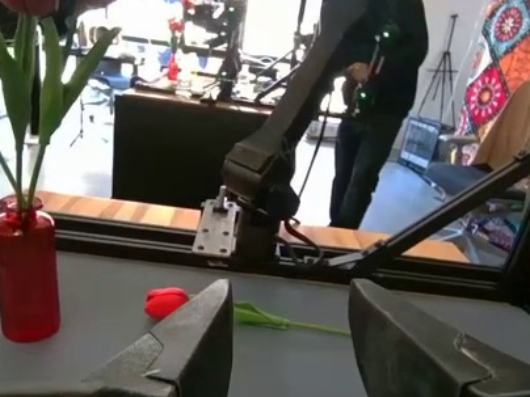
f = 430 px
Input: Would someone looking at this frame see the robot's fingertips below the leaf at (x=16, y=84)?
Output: Yes.
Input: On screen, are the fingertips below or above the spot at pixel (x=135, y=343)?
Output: In the image, the fingertips are above the spot at pixel (x=135, y=343).
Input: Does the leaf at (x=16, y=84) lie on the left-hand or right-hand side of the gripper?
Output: Should be left.
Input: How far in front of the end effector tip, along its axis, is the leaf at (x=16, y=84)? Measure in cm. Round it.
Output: Something like 20 centimeters.
